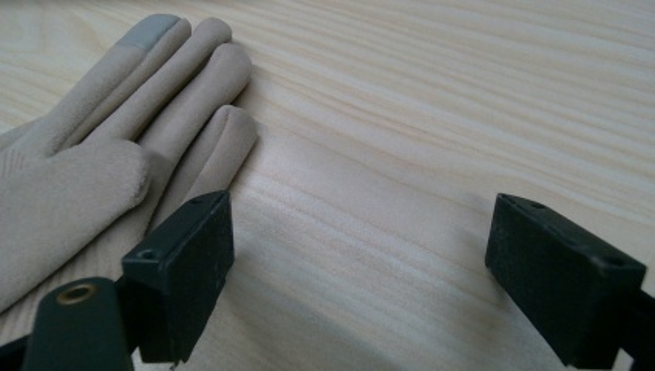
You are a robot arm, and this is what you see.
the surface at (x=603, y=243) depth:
6 centimetres
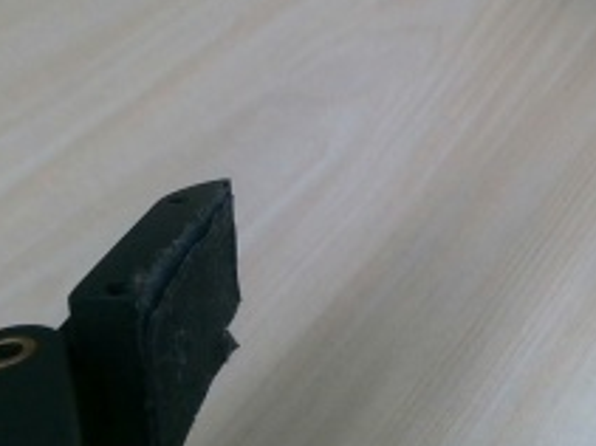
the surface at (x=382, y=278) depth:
19 centimetres
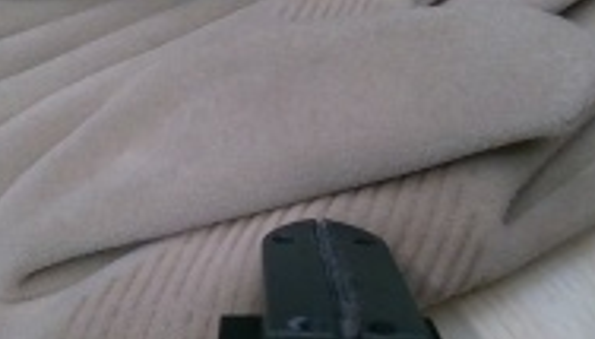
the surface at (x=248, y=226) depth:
10 centimetres
